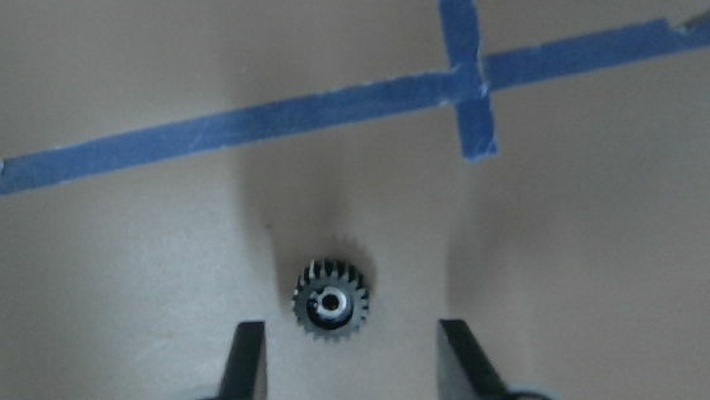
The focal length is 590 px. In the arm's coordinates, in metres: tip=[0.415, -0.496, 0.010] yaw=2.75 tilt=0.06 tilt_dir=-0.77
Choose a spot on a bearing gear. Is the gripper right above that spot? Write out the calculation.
Bearing gear: at (330, 303)
Spot straight below the gripper: (350, 335)
Error right in the picture: about -0.006 m
Error up in the picture: about 0.012 m
Picture right, in the arm's axes = (cos(yaw), sin(yaw)) = (cos(2.75), sin(2.75)) = (-0.924, 0.382)
Picture up, in the arm's axes = (-sin(yaw), cos(yaw)) = (-0.382, -0.924)
Move = error right * picture right + error up * picture up = -0.006 * (-0.924, 0.382) + 0.012 * (-0.382, -0.924) = (0.001, -0.013) m
Target = tip + move = (0.415, -0.496) + (0.001, -0.013) = (0.416, -0.509) m
Distance to move = sqrt(0.001^2 + (-0.013)^2) = 0.013 m
Lined up (within 0.02 m)? 0.013 < 0.02, so yes
